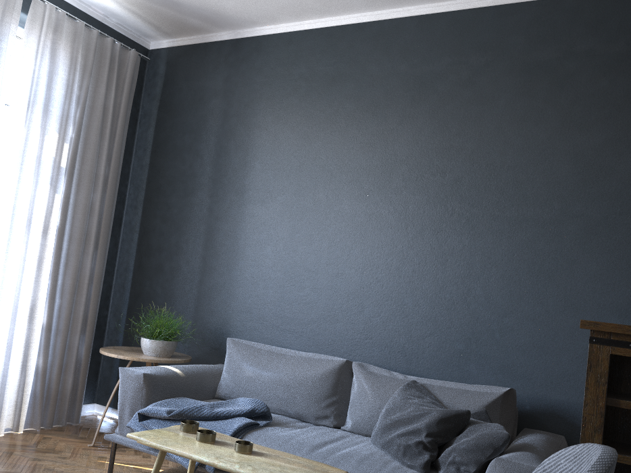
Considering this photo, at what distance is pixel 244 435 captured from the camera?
294 cm

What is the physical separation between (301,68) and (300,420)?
7.68 ft

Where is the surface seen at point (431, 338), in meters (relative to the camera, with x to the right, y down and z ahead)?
(0.67, 0.59, 3.43)

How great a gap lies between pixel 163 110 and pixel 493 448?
11.6 ft

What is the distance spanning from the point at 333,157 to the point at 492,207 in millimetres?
1100

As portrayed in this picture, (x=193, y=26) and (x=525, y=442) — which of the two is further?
(x=193, y=26)

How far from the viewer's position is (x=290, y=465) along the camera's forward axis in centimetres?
199

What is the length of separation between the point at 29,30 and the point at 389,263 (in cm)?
270

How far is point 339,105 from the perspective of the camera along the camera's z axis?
3.97m

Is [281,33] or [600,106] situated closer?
[600,106]

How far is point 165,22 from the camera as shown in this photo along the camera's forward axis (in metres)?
4.51

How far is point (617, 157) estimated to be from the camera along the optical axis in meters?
3.10

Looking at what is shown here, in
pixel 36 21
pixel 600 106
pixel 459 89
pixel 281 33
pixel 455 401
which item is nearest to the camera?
pixel 455 401

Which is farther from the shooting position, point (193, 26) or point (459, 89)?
point (193, 26)

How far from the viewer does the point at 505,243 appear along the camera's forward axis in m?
3.31

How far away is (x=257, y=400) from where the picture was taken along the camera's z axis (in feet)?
10.4

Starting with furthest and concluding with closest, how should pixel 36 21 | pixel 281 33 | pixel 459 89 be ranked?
pixel 281 33
pixel 36 21
pixel 459 89

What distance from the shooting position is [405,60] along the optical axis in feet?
12.4

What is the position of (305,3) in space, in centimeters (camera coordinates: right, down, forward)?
(-6, -151, 393)

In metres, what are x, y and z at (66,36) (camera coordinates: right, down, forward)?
(-1.67, -1.34, 4.07)

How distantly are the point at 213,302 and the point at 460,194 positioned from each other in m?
1.88

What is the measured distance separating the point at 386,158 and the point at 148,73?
2295mm

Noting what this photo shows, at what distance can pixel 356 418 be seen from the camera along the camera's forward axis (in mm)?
3166
